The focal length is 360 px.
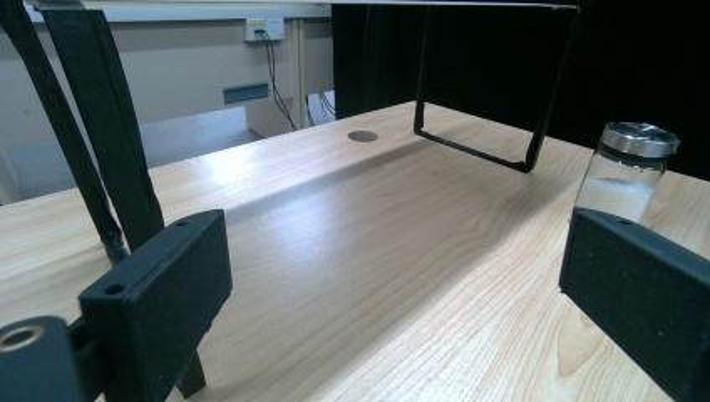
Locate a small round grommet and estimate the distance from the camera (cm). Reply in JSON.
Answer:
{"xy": [360, 136], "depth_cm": 70.8}

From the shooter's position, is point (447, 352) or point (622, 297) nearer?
point (622, 297)

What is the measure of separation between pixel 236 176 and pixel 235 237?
0.156m

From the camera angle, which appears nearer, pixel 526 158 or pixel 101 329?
pixel 101 329

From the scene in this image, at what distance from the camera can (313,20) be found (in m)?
1.764

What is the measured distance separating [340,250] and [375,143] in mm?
332

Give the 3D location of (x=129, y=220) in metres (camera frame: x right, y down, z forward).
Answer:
(-0.097, 0.008, 0.155)

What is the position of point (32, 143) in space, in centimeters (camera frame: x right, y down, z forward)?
(-110.7, -20.0, 123.7)

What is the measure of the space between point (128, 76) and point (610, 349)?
160.9 centimetres

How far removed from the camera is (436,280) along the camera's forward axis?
35.3cm

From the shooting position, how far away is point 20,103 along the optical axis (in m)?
1.179

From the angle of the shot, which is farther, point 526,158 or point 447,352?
point 526,158

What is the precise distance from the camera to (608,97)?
99.9 cm

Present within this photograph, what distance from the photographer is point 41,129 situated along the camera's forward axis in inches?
48.83

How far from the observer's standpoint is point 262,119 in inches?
86.86

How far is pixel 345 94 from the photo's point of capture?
5.852 feet

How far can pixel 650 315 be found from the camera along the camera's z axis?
71mm

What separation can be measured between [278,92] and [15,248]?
153.5 centimetres
